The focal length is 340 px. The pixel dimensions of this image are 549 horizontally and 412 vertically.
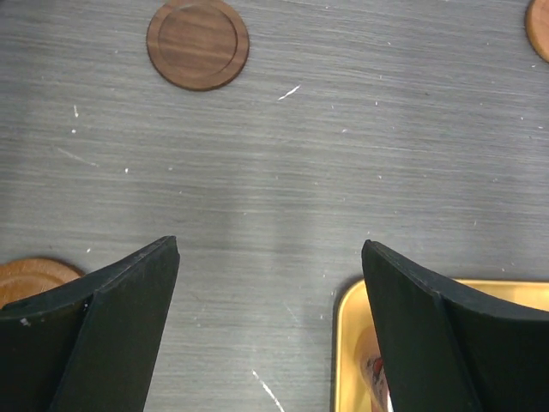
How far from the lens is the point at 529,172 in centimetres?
33.1

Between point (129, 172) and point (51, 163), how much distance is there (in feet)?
0.211

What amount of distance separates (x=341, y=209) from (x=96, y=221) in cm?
21.1

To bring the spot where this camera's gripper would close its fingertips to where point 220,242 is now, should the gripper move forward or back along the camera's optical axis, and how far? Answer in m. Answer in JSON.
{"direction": "forward", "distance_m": 0.140}

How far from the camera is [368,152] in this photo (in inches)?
12.32

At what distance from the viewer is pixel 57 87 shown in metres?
0.286

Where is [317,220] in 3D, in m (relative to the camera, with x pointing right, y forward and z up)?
(0.038, 0.301, -0.012)

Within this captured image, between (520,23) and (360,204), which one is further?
(520,23)

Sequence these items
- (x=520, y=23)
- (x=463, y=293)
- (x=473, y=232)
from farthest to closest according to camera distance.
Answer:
(x=520, y=23), (x=473, y=232), (x=463, y=293)

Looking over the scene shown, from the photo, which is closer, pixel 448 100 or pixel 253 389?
pixel 253 389

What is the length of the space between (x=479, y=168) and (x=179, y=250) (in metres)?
0.292

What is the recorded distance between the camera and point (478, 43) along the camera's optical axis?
33.8cm

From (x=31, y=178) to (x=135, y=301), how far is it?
0.241 m

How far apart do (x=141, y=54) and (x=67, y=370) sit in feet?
0.964

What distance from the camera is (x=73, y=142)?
283 mm

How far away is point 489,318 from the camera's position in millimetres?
65

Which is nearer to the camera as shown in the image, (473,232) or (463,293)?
(463,293)

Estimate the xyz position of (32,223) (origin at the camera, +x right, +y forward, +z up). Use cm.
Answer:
(-19.9, 27.3, -1.3)

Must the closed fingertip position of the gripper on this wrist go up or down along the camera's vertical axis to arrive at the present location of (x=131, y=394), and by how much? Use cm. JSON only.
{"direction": "down", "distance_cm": 4.0}

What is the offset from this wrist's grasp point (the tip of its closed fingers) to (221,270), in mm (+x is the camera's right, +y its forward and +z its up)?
(-43, 138, -37)

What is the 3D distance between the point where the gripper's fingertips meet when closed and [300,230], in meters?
0.151

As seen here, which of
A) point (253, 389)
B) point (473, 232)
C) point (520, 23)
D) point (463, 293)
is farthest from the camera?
point (520, 23)

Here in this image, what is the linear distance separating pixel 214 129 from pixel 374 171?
0.494 feet

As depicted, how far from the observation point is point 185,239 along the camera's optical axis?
286 millimetres

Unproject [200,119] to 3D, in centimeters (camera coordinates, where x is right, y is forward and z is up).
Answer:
(-6.6, 29.7, 7.7)

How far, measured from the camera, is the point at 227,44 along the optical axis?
0.301 metres

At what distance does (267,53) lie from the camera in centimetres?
31.0
